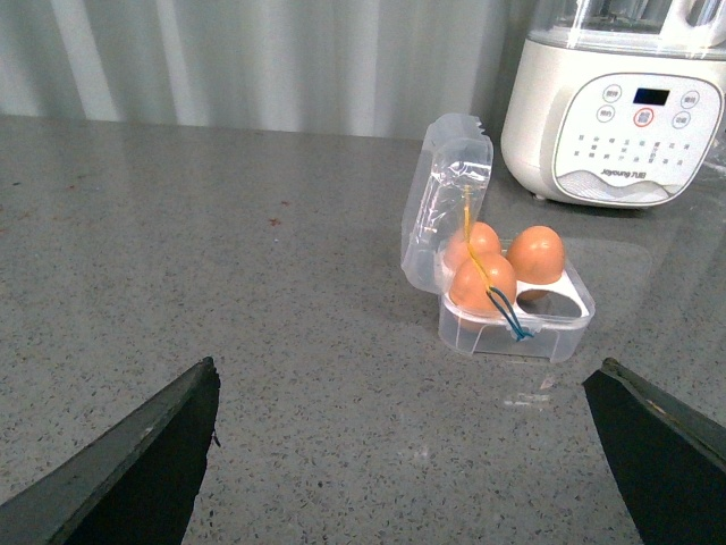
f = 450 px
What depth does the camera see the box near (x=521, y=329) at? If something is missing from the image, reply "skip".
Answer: I'd say 10.7 inches.
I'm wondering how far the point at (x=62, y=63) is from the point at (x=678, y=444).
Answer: 36.5 inches
